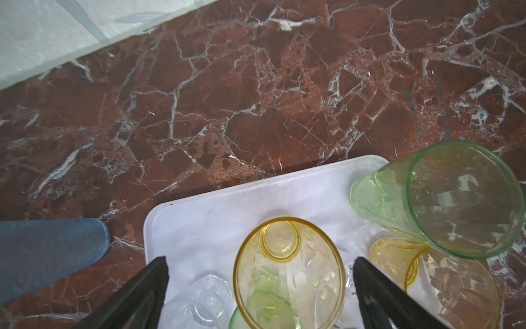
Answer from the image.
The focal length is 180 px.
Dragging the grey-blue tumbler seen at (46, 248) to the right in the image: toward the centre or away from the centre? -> Toward the centre
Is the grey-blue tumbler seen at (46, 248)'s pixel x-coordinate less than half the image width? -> Yes
